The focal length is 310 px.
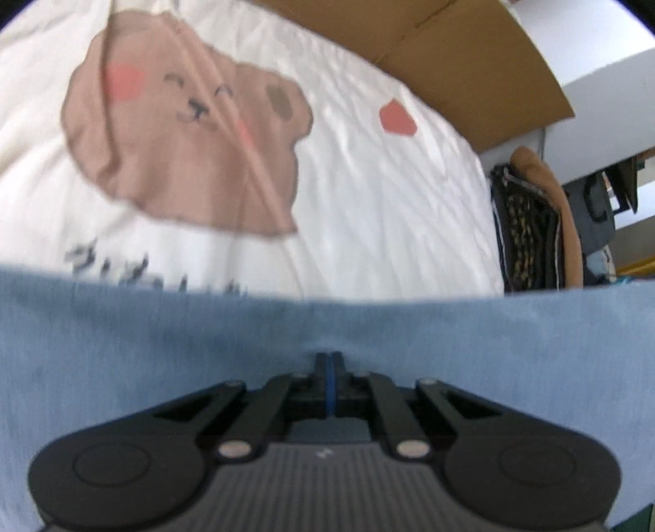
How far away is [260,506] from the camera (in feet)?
0.137

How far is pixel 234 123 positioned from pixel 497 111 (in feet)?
1.358

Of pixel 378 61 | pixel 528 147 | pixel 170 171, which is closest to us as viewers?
pixel 170 171

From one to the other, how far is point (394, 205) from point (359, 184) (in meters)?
0.037

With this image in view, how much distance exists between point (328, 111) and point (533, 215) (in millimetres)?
299

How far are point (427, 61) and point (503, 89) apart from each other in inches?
4.65

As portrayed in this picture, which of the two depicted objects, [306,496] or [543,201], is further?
[543,201]

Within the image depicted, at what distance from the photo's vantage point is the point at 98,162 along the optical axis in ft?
0.313

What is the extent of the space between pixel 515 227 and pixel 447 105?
8.28 inches

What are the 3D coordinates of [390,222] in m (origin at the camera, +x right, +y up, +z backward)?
(0.048, 0.048, -0.216)

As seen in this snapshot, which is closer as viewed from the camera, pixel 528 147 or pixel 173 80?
pixel 173 80

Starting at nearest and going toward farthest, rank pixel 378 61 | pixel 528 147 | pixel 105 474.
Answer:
pixel 105 474 → pixel 378 61 → pixel 528 147

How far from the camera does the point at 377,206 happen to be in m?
0.210

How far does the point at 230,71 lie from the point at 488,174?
0.408m

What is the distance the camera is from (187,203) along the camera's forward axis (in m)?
0.120

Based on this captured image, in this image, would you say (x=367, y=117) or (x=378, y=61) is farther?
(x=378, y=61)

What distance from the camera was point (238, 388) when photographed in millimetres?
89

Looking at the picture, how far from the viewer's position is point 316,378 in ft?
0.345

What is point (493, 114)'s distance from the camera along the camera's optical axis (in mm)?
355

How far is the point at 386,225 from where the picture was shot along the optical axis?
0.212 meters

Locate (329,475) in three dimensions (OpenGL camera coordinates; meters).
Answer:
(0.001, -0.037, -0.051)

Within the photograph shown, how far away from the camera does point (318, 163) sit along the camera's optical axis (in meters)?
0.179

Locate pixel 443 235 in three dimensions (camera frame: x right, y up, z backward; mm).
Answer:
(109, 49, -260)
